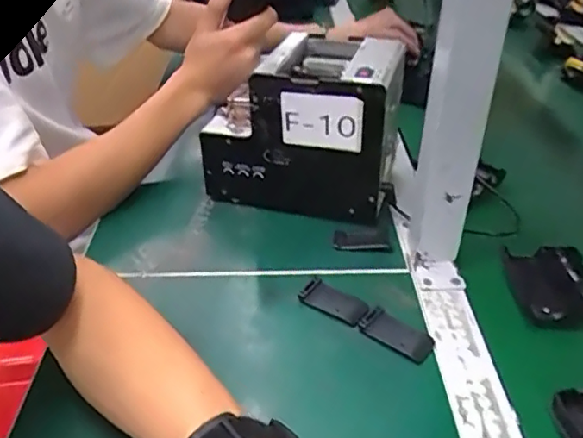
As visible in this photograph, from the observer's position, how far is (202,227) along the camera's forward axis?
57.0cm

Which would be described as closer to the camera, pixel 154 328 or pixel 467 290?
pixel 154 328

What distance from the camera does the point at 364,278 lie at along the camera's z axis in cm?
50.7

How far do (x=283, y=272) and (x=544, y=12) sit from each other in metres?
1.010

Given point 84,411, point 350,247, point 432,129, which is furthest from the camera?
point 350,247

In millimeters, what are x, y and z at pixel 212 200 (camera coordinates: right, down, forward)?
(-83, -19, 605)

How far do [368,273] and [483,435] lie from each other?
17.1 cm

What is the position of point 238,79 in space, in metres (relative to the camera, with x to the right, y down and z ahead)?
(-0.062, -0.162, 0.669)

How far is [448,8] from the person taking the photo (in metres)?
0.416

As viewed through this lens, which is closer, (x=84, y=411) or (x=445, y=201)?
(x=84, y=411)

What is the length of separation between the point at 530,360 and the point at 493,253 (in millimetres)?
101

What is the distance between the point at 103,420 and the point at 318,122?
0.302 m

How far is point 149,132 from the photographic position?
63.0 centimetres

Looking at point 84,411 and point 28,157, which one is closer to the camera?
point 84,411

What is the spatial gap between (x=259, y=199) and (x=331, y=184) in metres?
0.080

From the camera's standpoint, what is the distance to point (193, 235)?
0.566 m

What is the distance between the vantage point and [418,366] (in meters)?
0.425

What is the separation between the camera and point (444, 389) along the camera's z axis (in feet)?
1.329

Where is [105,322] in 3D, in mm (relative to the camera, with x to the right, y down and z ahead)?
(-124, 69, 385)

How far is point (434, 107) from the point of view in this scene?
477 mm

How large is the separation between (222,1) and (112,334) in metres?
0.417

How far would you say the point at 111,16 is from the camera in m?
0.834

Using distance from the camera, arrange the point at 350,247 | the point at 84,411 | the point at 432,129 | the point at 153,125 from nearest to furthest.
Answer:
1. the point at 84,411
2. the point at 432,129
3. the point at 350,247
4. the point at 153,125
